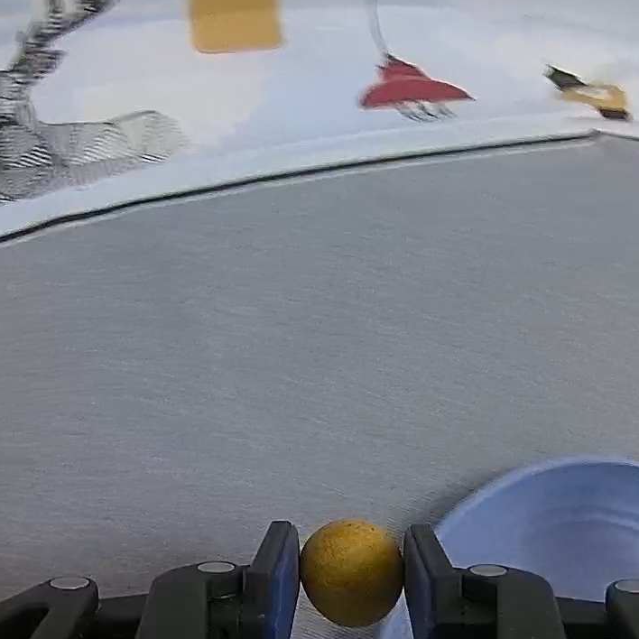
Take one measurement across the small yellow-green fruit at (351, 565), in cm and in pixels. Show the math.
True size ≈ 2.3 cm
Opposite edges: (351, 520), (351, 627)
Size in pixels = 627 - 520 = 107 px
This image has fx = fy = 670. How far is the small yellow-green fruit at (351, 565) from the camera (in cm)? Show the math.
Depth = focal length × true size / size in pixels = 670 × 2.3 / 107 = 14.4 cm
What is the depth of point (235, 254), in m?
0.313
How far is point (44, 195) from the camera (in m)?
0.311
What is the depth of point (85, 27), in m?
0.353
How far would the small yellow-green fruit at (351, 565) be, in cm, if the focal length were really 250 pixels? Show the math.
Depth = focal length × true size / size in pixels = 250 × 2.3 / 107 = 5.4 cm
